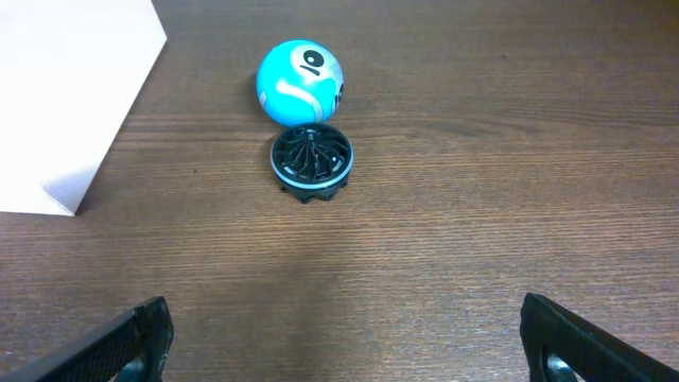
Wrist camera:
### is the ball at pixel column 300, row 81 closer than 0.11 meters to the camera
no

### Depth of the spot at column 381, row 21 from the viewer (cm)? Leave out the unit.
34.1

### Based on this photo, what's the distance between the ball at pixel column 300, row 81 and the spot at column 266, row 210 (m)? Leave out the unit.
0.085

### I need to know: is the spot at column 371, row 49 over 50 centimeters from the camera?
no

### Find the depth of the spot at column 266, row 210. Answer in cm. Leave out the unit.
22.4

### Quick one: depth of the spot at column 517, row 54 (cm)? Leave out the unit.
31.7

